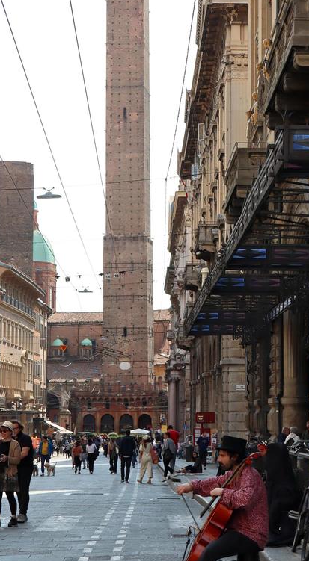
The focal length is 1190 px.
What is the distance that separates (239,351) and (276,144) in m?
27.1

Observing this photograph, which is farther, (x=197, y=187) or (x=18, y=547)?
(x=197, y=187)

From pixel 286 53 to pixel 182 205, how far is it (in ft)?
192

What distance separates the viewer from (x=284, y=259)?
19753 mm

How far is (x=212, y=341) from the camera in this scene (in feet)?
156

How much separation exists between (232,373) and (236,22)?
12.0 meters

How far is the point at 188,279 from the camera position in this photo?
54.1m

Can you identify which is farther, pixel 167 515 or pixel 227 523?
pixel 167 515

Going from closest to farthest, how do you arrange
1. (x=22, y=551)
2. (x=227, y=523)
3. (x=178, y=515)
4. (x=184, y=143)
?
(x=227, y=523) → (x=22, y=551) → (x=178, y=515) → (x=184, y=143)

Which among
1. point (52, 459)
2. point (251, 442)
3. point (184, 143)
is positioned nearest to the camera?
point (251, 442)

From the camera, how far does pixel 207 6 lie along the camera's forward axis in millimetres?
40093

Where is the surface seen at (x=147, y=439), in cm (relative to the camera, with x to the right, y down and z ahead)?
(-21, 451, 3374)

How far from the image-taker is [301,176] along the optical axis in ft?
45.2

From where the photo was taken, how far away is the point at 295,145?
1299 cm

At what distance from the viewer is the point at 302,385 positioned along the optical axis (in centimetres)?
2595

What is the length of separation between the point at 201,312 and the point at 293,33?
14.5 m

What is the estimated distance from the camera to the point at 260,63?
26522mm

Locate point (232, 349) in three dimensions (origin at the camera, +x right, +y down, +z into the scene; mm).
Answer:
(2640, 2335, 40377)

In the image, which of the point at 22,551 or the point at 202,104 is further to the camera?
the point at 202,104

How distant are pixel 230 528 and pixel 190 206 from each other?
58.1 m

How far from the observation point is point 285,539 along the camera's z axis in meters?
12.5

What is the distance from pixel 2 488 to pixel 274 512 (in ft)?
17.1

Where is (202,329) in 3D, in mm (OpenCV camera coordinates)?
(1384, 1405, 34397)
